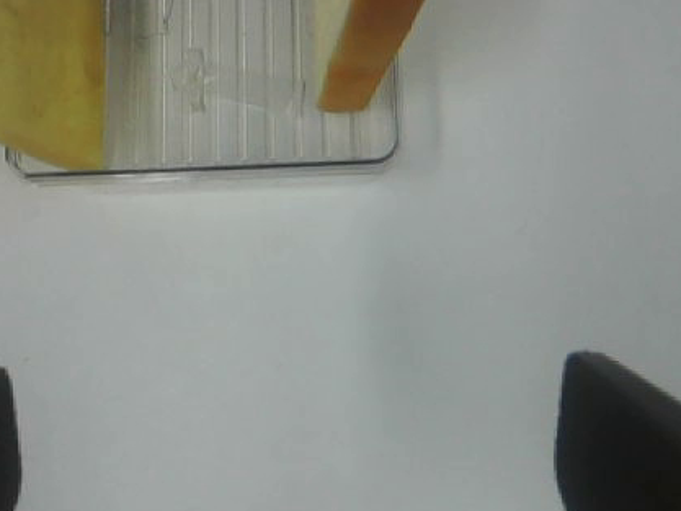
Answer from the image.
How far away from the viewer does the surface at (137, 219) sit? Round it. 31 cm
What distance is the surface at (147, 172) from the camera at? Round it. 31 cm
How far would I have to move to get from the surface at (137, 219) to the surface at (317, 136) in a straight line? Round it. 8 cm
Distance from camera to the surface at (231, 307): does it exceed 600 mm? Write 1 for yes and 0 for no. 0
